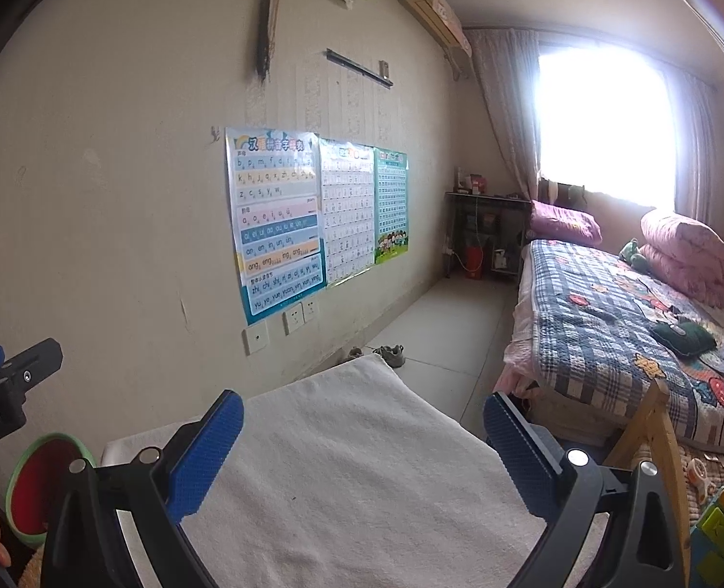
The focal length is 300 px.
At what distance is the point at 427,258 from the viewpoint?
2094 mm

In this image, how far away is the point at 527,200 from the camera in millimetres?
2145

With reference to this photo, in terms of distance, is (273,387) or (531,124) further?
(531,124)

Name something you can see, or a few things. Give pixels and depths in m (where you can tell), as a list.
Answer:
- shelf [489,237]: 2.413 m
- patchwork quilt [629,334]

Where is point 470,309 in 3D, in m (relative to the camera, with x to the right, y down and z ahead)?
(0.714, 0.098, 1.867)

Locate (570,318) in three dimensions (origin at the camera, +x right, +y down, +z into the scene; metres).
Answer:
(0.516, 0.052, 0.607)

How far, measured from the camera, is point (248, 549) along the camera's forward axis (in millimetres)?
218

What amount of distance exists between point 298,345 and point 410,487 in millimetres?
830

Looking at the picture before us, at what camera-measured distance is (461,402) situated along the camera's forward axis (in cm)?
105.4

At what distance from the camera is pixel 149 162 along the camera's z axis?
0.504m

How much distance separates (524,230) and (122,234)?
2.479 metres

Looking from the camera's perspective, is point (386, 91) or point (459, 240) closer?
point (386, 91)

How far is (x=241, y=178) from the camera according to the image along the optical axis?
0.743m

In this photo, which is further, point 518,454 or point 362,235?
point 362,235

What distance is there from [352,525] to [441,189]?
2281mm

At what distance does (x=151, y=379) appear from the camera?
1.945 ft

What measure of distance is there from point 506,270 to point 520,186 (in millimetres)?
749

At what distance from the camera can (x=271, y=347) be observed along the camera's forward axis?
3.144 ft
